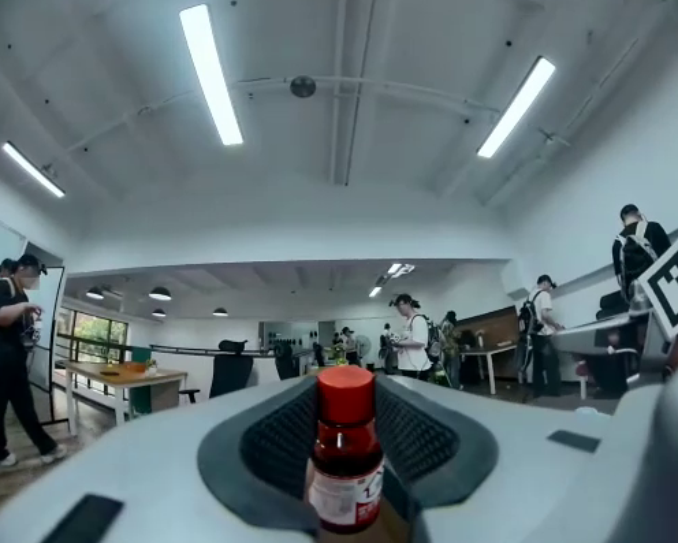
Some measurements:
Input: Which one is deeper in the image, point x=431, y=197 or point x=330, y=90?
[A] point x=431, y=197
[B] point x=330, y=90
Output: A
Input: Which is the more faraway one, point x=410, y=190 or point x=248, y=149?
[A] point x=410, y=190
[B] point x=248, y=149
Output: A
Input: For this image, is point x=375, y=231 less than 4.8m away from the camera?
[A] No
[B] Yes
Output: B
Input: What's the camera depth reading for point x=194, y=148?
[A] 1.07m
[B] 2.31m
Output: B
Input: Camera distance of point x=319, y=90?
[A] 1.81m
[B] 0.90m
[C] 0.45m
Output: A
